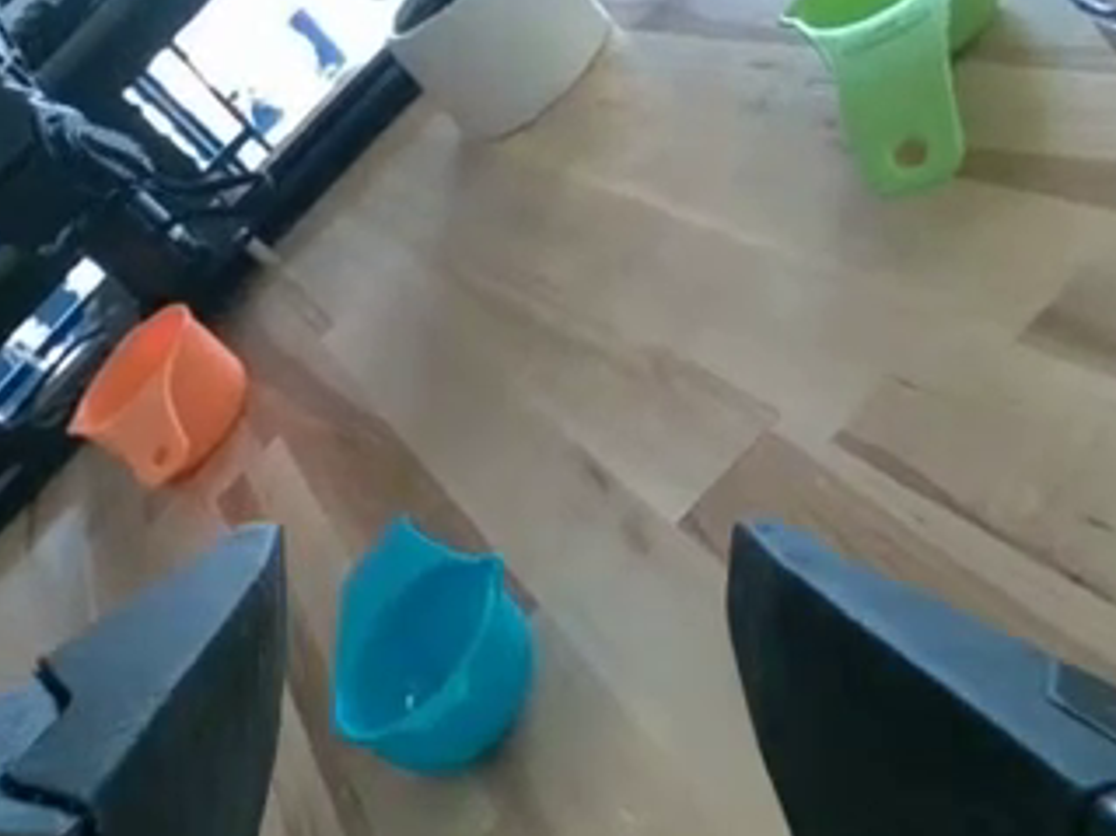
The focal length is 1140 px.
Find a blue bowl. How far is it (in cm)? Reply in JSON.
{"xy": [435, 634], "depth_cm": 33.3}
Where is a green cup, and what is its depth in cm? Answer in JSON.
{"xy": [886, 40], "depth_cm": 34.6}
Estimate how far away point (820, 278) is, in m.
0.350
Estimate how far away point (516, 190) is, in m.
0.545
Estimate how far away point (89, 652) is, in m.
0.076
